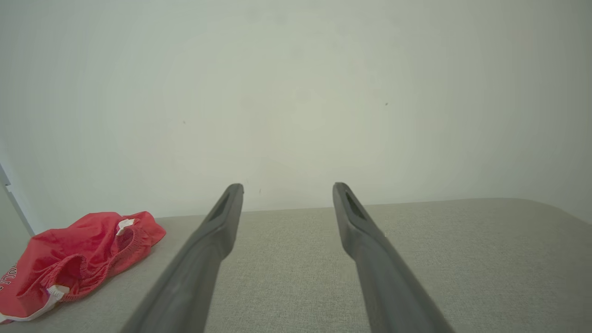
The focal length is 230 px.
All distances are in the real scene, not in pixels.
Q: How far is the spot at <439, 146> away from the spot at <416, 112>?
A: I'd say 0.101 m.
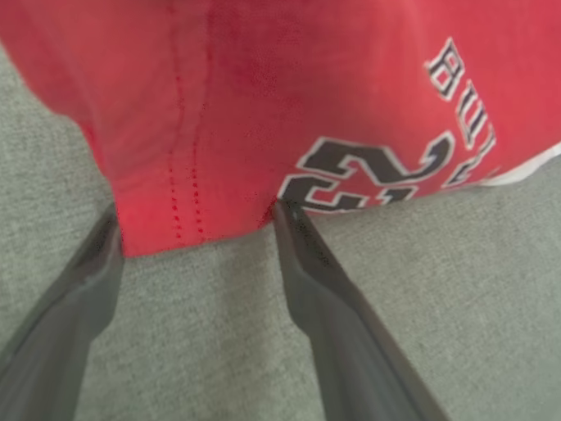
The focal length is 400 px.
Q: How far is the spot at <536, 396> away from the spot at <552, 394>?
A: I'd say 0.010 m.
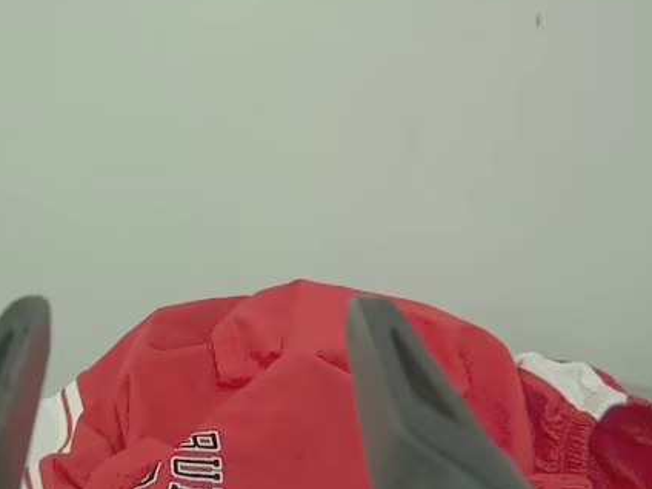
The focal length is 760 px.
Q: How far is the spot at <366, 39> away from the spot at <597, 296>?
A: I'd say 0.296 m.
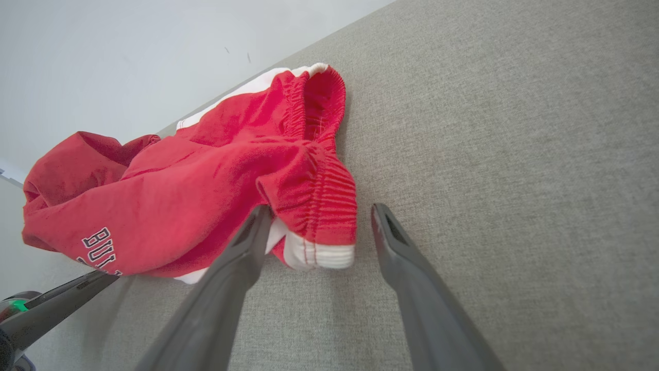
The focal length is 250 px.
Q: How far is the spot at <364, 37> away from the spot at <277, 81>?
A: I'd say 0.128 m.
